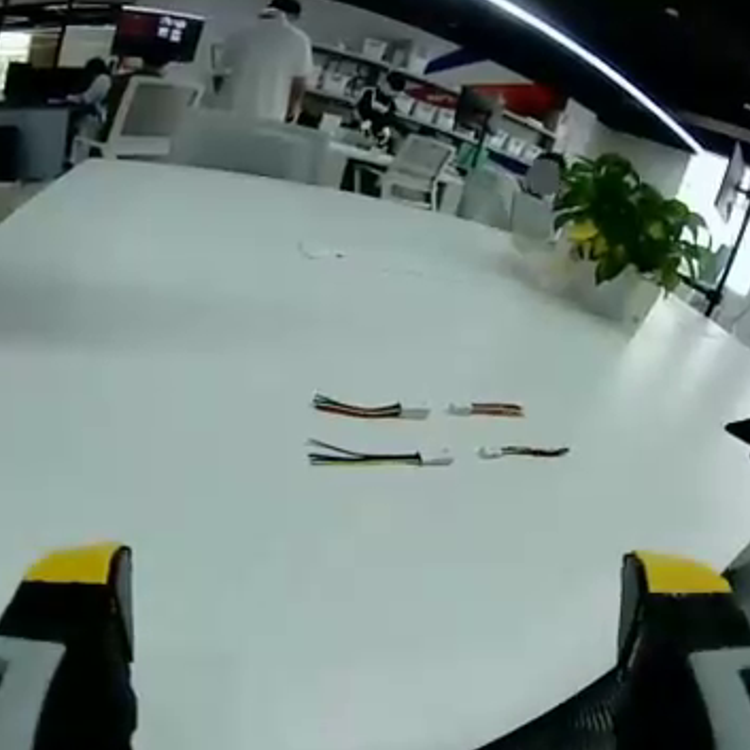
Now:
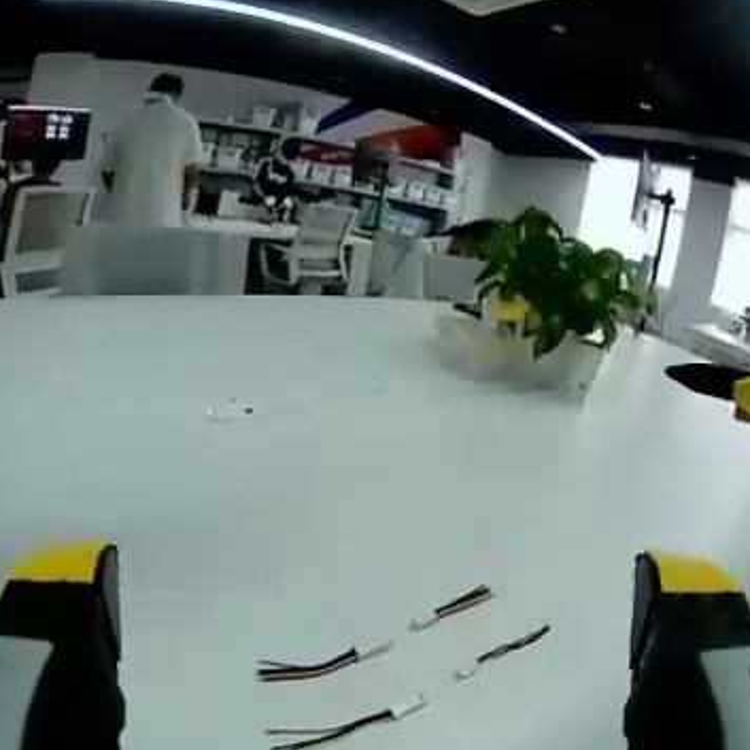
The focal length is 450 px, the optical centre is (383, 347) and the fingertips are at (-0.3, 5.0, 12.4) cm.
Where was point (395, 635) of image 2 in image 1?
[434, 409]
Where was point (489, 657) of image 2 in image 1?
[512, 451]
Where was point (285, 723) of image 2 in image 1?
[325, 440]
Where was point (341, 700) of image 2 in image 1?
[377, 438]
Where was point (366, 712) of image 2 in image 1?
[398, 452]
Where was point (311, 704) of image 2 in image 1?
[351, 433]
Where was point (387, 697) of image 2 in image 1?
[418, 447]
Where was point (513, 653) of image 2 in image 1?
[533, 457]
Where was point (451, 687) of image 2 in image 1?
[475, 460]
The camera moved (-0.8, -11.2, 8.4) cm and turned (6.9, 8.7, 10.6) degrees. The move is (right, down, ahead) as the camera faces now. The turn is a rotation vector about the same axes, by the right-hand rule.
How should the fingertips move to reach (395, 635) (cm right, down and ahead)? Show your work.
In image 1: (434, 409)
Lens distortion: too large to triangulate
Depth ~ 27.3 cm
Right of the camera ~ 0.9 cm
Down from the camera ~ 20.4 cm
From the fingertips = (right, down, depth) - fingertips = (0.9, 20.4, 27.3) - (-0.3, 5.0, 12.4) = (1.2, 15.4, 14.9) cm
Between the fingers? no
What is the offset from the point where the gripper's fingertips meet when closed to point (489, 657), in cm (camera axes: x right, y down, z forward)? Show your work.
In image 1: (512, 451)
Lens distortion: too large to triangulate
Depth ~ 25.8 cm
Right of the camera ~ 7.5 cm
Down from the camera ~ 22.0 cm
From the fingertips = (right, down, depth) - fingertips = (7.5, 22.0, 25.8) - (-0.3, 5.0, 12.4) = (7.8, 17.0, 13.4) cm
Between the fingers? no
